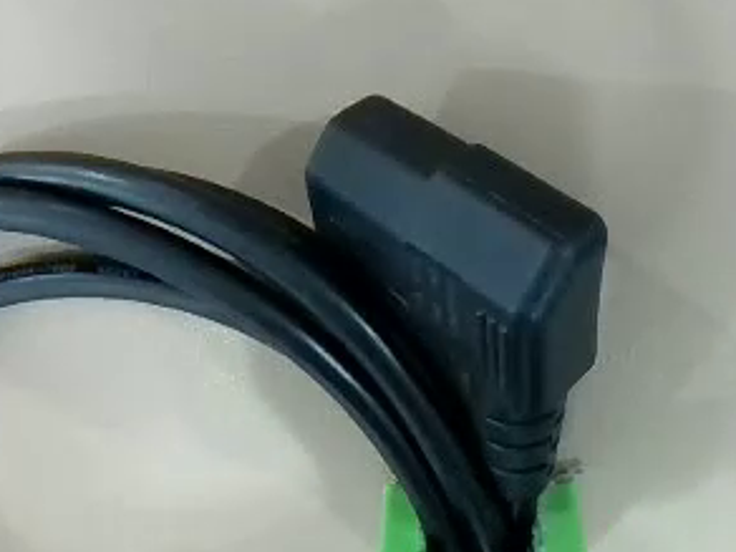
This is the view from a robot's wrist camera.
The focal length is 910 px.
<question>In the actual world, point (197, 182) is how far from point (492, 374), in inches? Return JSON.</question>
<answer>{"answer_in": 2}</answer>
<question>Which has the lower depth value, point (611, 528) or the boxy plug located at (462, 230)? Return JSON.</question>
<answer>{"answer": "boxy plug located at (462, 230)"}</answer>
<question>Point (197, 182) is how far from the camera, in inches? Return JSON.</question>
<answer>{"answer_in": 5}</answer>
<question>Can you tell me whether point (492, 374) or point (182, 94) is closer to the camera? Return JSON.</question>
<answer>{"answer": "point (492, 374)"}</answer>
